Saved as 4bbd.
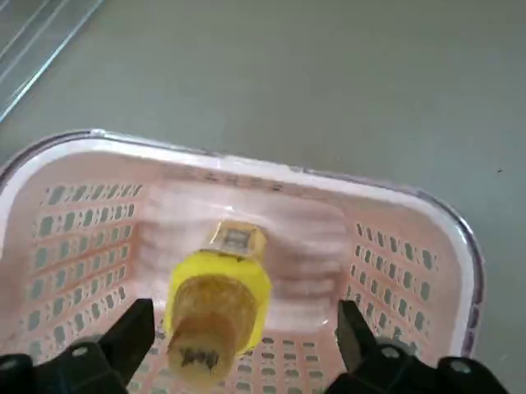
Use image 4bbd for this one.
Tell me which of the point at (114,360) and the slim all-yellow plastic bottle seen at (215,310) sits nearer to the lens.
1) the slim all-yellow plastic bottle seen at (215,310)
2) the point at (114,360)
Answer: 2) the point at (114,360)
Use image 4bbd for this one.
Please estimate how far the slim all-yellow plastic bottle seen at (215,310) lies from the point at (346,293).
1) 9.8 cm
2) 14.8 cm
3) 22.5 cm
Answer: 3) 22.5 cm
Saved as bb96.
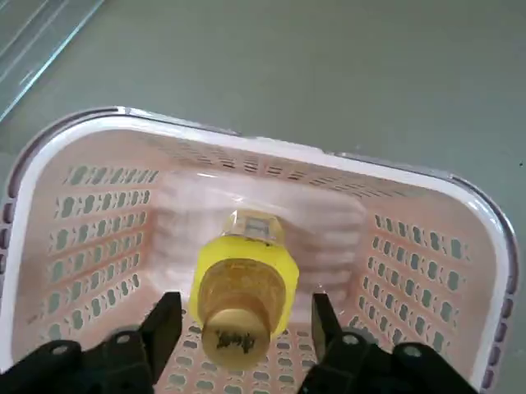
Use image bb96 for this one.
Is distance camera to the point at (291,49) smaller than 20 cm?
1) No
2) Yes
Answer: 1) No
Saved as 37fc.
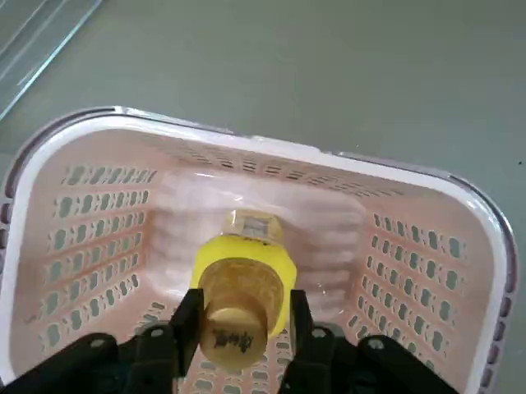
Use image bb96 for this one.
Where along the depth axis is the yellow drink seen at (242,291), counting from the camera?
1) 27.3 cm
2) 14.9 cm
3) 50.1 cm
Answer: 2) 14.9 cm
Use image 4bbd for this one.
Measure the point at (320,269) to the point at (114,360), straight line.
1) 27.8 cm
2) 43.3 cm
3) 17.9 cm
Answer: 1) 27.8 cm
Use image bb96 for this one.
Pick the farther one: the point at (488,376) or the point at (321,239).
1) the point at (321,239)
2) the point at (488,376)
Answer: 1) the point at (321,239)
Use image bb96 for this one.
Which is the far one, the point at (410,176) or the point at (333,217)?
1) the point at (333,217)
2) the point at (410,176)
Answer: 1) the point at (333,217)
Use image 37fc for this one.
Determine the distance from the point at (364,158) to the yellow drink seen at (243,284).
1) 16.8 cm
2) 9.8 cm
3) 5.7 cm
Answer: 2) 9.8 cm
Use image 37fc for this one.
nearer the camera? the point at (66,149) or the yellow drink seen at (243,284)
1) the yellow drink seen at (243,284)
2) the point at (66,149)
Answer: 1) the yellow drink seen at (243,284)
